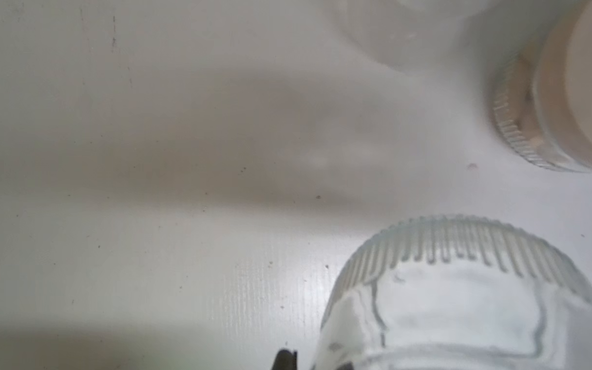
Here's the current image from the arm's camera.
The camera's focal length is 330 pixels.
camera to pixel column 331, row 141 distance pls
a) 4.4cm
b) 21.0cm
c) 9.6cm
b) 21.0cm
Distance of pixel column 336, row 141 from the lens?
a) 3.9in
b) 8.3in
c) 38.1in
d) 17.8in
b) 8.3in
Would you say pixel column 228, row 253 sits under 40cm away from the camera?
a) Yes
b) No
a) Yes
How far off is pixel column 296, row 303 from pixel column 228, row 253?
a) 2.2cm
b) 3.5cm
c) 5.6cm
c) 5.6cm
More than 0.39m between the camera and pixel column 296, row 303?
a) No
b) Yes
a) No
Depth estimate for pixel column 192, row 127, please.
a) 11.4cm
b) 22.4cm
b) 22.4cm
